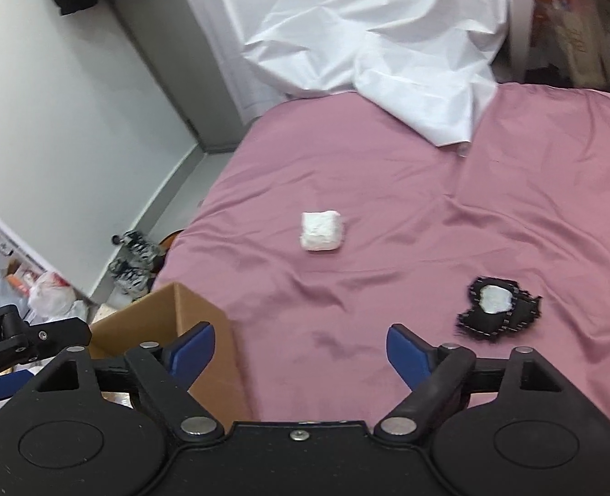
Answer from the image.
Distance from camera to the point at (97,60): does it exceed 670 millimetres? Answer yes or no.
yes
distance from camera to the point at (73,204)? Roughly is fine.
The point at (73,204) sits about 1081 millimetres away.
I'd like the distance from the camera to the point at (466,116). Roughly is fine.
I'd say 367 millimetres.
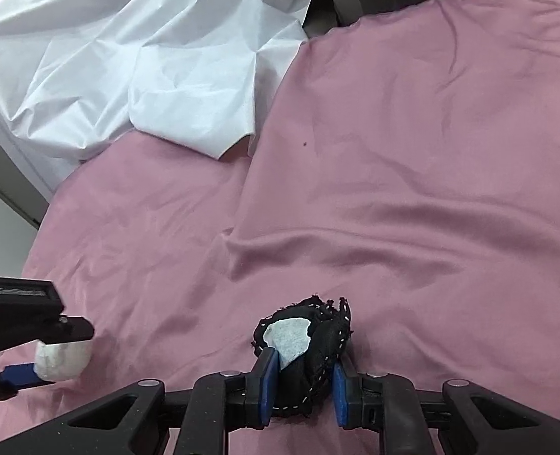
Distance from camera to the point at (452,40): does it exceed 600 millimetres? Answer yes or no.
no
distance from camera to the point at (127,178)? Roughly is fine.
The point at (127,178) sits about 380 millimetres away.
I'd like the distance from the camera to the point at (463,71). Roughly is fine.
I'd say 232 millimetres.
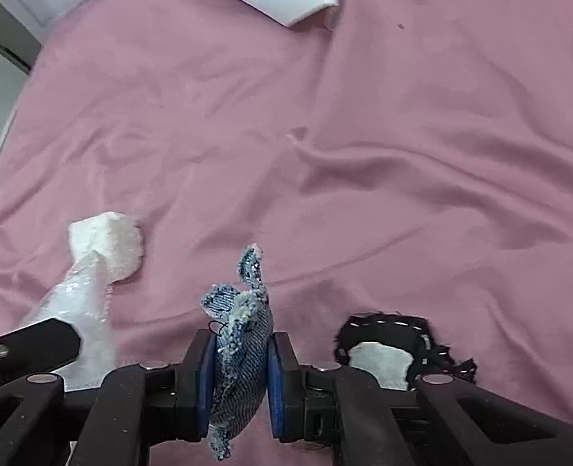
Distance from camera to the point at (556,403): does it exceed 200 millimetres? Answer yes or no.
no
distance from camera to the point at (152,338)? Roughly is fine.
The point at (152,338) sits about 264 millimetres away.
I'd like the distance from the camera to the point at (184,401). Roughly is fine.
I'd say 94 millimetres.
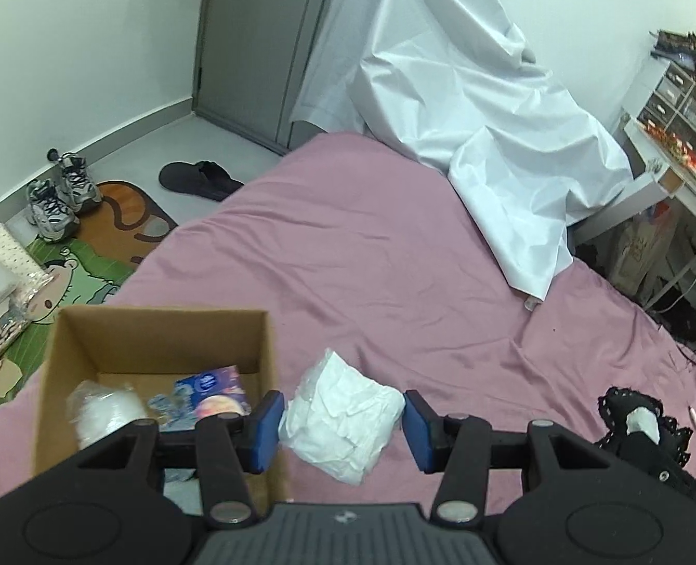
Distance from camera to the point at (182,524): does it exceed 110 millimetres? Answer yes or no.
no
distance from camera to the point at (600,59)? Roughly is fine.
The point at (600,59) sits about 674 millimetres away.
I'd like the distance from the camera to the point at (340,58). Roughly is fine.
I'd say 640 millimetres.
